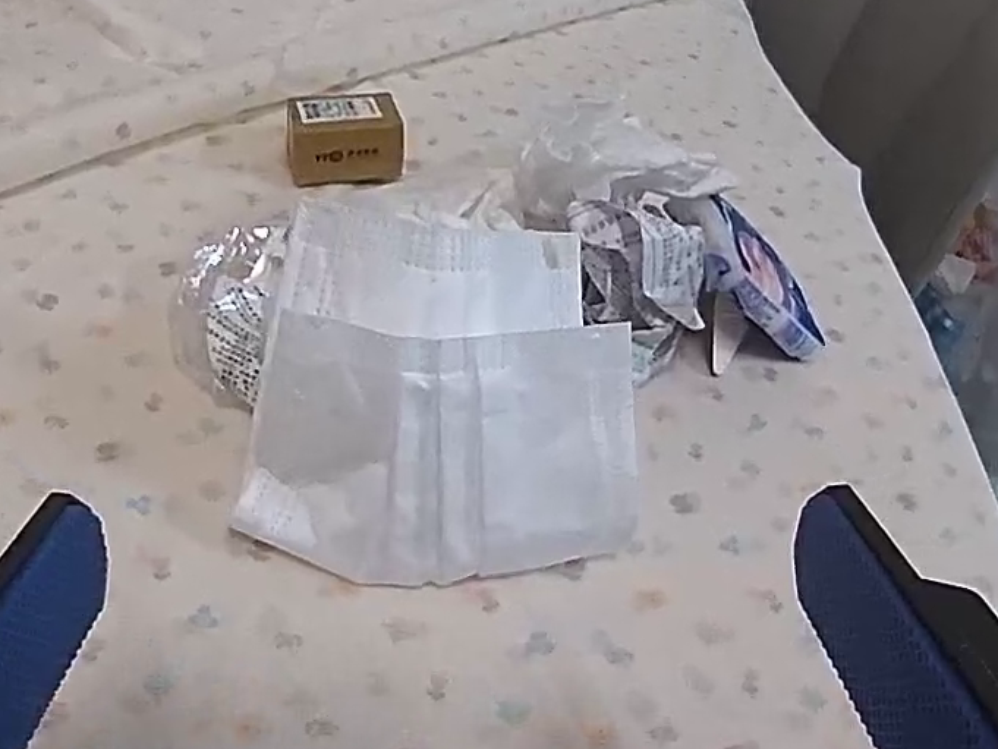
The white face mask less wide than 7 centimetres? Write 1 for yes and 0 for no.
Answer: 0
